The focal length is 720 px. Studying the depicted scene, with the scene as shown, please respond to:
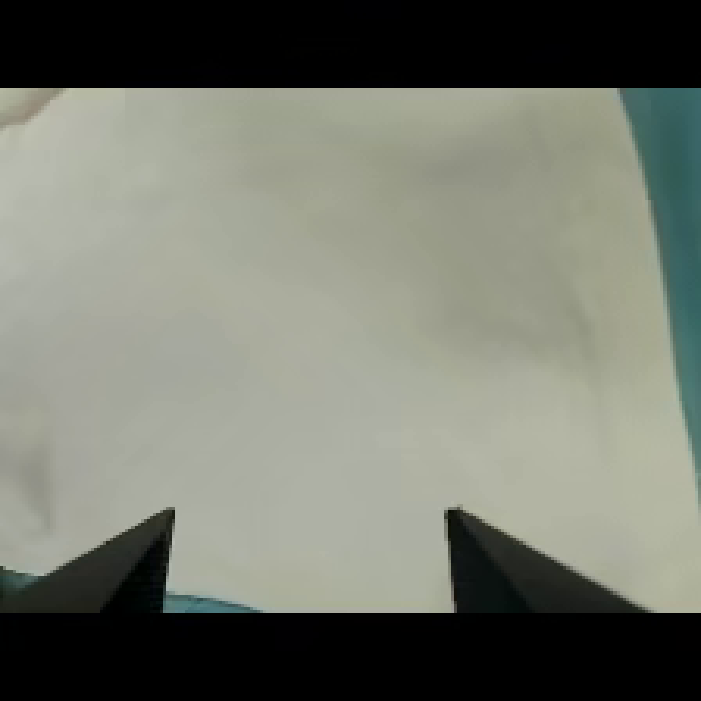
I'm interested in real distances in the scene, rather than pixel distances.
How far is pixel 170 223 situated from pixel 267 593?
165mm

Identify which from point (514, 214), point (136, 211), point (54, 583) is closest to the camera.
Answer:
point (54, 583)

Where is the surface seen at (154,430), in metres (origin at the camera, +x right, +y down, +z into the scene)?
(-0.069, 0.019, 0.333)

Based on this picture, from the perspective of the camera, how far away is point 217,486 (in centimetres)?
31.9

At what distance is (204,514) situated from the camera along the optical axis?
33.0cm

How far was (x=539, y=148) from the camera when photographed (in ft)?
0.62

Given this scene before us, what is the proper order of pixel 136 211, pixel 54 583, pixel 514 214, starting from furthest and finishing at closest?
pixel 136 211 → pixel 514 214 → pixel 54 583

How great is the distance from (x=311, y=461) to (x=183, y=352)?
73mm

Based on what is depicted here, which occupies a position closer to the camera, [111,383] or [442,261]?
[442,261]

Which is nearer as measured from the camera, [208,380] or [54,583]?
[54,583]

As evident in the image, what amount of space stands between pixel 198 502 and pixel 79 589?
0.627ft

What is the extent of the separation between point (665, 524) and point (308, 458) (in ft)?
0.41

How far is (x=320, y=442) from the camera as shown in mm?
273

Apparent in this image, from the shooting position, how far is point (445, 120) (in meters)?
0.20

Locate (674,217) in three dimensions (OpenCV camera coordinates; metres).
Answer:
(0.091, -0.042, 0.176)

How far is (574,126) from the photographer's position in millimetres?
183

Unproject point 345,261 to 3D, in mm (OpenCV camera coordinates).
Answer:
(14, -43, 238)

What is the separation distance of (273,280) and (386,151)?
0.213 feet

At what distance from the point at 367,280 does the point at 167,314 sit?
102mm

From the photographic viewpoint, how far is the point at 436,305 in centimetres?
22.3

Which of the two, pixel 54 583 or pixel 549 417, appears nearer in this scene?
pixel 54 583

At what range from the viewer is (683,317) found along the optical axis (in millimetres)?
183

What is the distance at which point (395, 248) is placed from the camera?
0.740 feet
